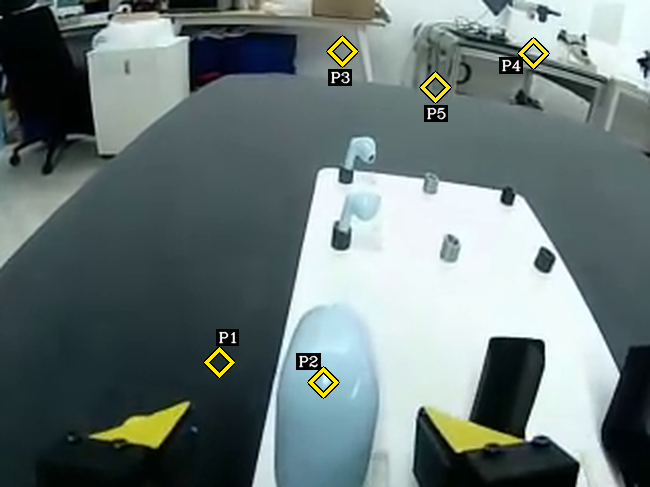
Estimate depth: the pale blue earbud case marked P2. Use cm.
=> I'd say 8.6 cm.
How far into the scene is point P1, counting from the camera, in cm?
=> About 16.7 cm.
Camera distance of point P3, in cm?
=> It's 276.9 cm away.
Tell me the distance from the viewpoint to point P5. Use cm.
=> Around 243.0 cm.
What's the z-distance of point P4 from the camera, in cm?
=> Estimated at 194.0 cm.
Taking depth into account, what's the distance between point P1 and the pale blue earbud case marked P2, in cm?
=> About 9.4 cm.
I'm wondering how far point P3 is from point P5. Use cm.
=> Approximately 75.5 cm.
